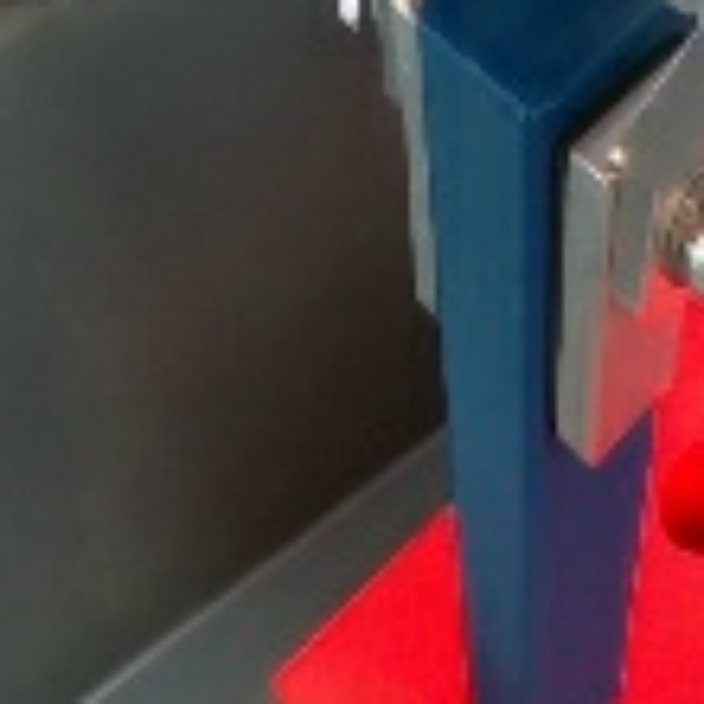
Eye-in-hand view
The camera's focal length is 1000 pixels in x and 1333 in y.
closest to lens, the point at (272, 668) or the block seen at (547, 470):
The block seen at (547, 470).
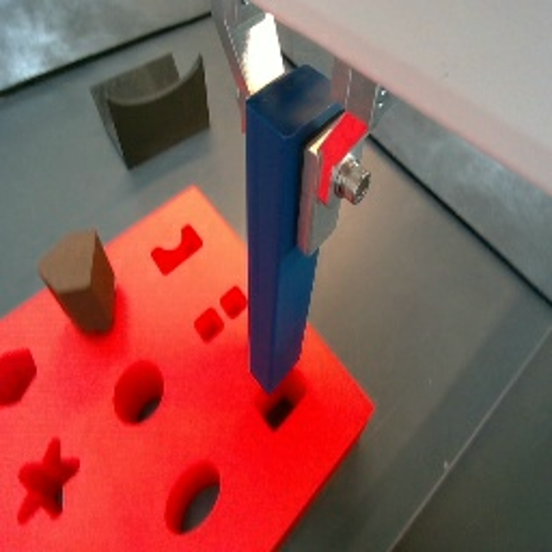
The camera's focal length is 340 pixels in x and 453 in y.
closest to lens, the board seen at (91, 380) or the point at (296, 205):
The point at (296, 205).
